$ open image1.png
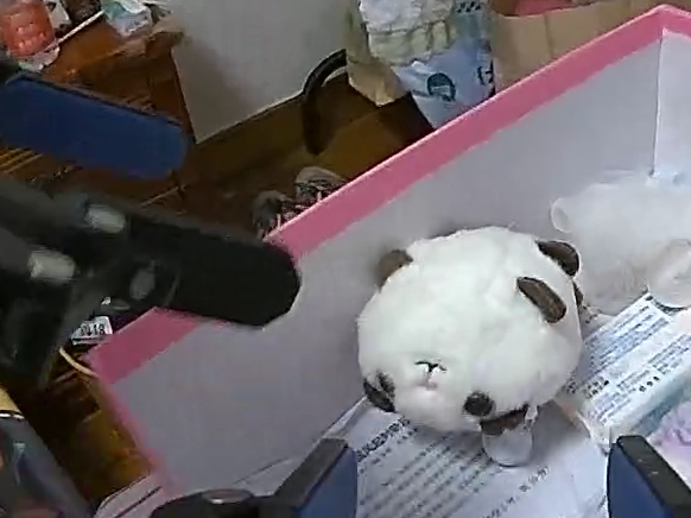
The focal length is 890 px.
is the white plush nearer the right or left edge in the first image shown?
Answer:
right
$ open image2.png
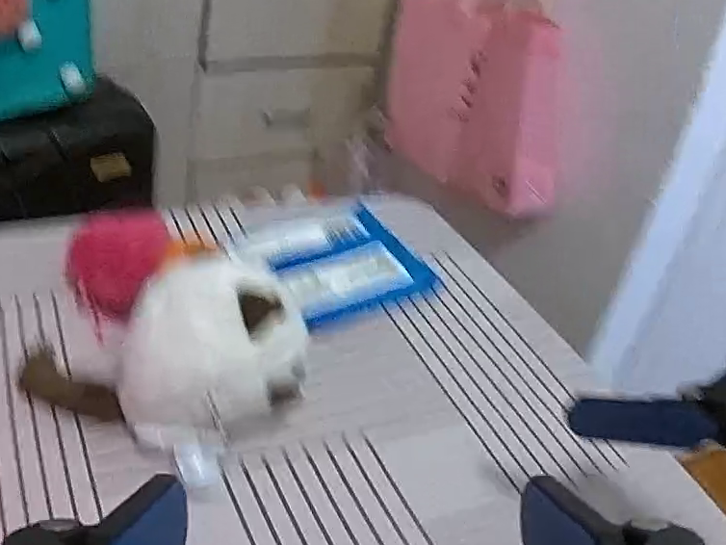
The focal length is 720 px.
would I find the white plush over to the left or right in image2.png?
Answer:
left
